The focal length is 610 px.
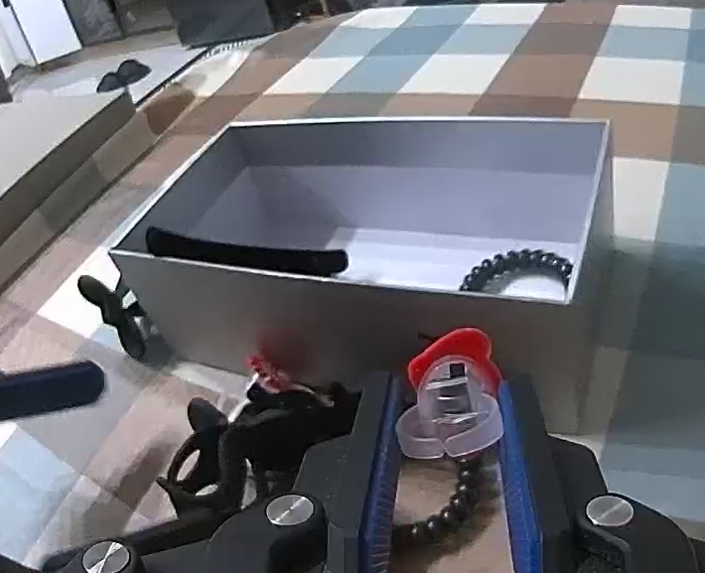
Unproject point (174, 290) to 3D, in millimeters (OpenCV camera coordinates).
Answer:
(-70, 2, 232)

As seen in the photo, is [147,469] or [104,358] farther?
[104,358]

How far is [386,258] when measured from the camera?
0.284 m

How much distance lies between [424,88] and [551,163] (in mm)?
203

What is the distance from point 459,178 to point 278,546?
0.678ft

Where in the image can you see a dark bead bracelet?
(519,268)

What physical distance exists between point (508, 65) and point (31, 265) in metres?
0.367

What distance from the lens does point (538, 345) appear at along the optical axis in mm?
164

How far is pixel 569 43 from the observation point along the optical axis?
1.332 feet

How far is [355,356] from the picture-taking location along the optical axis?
20.7 centimetres

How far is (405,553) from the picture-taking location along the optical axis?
7.10 inches

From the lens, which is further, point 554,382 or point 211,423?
point 211,423

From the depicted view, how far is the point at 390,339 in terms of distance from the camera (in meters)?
0.191

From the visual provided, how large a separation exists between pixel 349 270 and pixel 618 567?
225 mm

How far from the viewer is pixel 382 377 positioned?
0.383 feet

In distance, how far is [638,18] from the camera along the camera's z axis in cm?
41.4

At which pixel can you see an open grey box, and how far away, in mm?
[355,309], 189 mm

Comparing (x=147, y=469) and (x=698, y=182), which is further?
(x=698, y=182)

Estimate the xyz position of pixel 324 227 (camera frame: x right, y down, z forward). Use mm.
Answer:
(-15, -30, 313)
